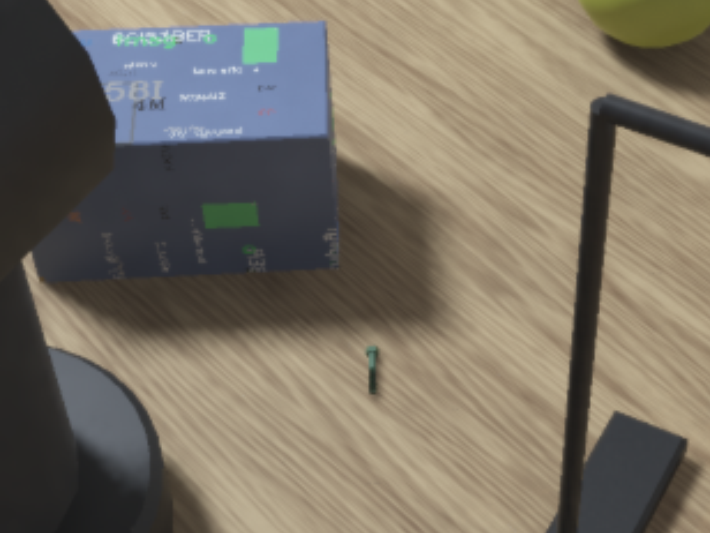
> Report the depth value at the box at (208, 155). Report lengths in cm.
About 63 cm.
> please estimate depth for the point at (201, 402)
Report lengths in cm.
About 64 cm.
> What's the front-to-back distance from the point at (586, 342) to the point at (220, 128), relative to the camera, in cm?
About 17 cm.
